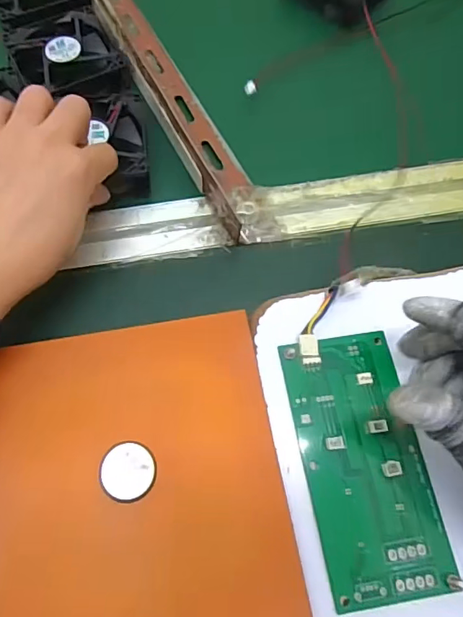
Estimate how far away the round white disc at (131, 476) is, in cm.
26.1
